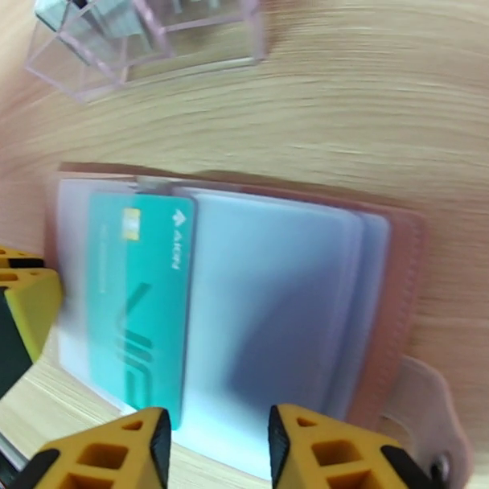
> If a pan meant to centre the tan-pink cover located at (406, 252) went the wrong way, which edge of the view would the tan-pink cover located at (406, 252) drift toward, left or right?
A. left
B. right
B.
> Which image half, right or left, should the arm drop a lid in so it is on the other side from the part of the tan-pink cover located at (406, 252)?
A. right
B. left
B.
